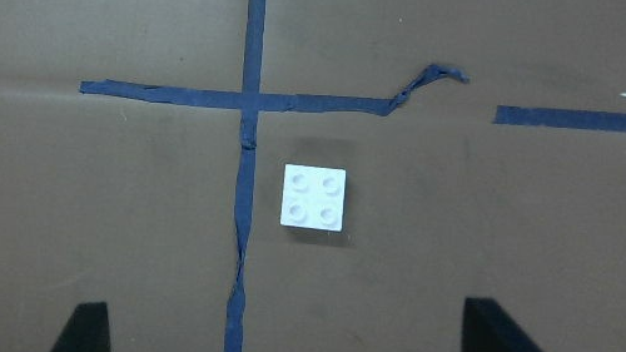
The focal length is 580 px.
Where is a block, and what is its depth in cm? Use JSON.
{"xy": [313, 196], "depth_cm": 30.3}
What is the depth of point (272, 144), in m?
0.33
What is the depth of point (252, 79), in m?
0.33
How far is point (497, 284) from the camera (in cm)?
30.5
